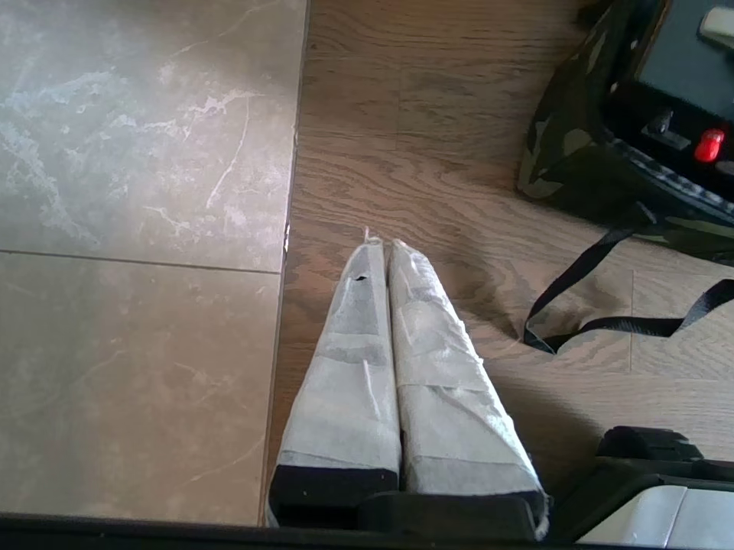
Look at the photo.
| camera-to-point column 492, row 107 distance (millimeters) | 646 |
| the open camouflage bag at column 559, row 144 depth estimate (millimeters) | 546 |
| point column 69, row 339 z distance from camera (millimeters) | 579 |
| point column 50, row 380 depth value (millimeters) | 573 |
| point column 139, row 399 depth value (millimeters) | 574 |
| point-to-point distance the open camouflage bag at column 559, row 144–point column 50, row 380 (millimeters) | 652 |
| estimated depth of point column 728, row 425 (millimeters) | 614 |
